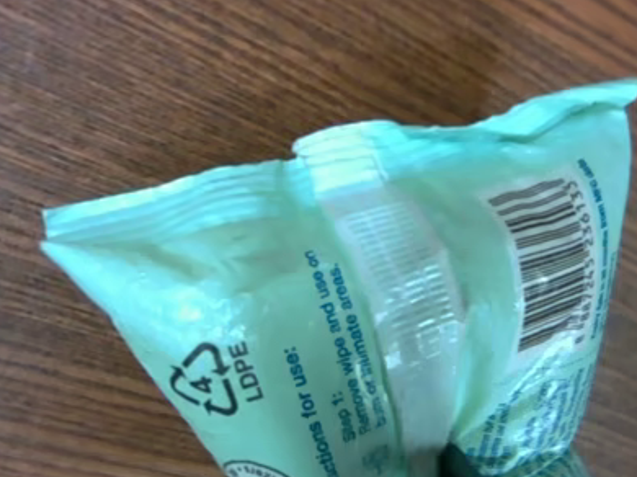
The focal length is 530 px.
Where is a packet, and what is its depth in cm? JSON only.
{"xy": [351, 289], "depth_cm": 7.0}
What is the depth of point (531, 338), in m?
0.083
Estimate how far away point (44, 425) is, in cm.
8.9
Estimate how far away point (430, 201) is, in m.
0.077
